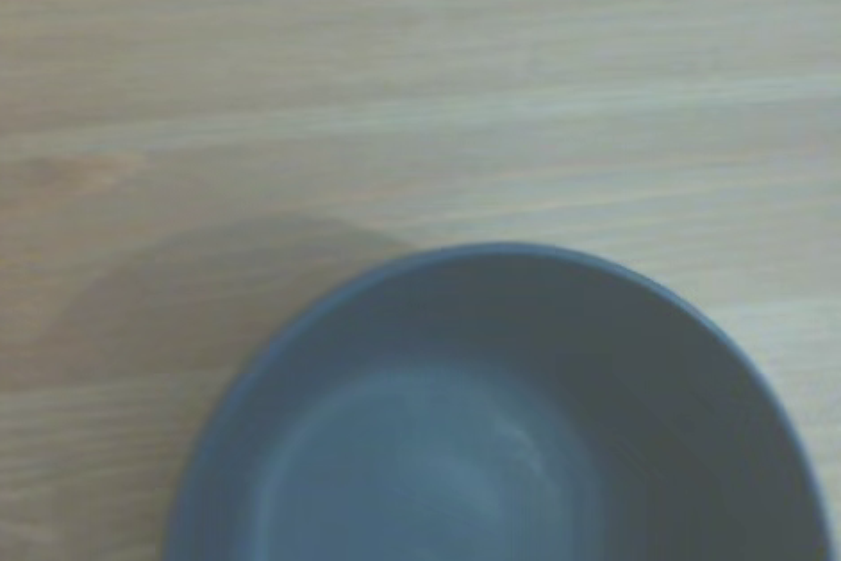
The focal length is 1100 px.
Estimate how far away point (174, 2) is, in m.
0.233
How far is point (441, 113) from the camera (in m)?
0.244
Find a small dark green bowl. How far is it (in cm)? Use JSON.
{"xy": [502, 461], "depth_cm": 23.6}
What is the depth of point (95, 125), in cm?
22.8
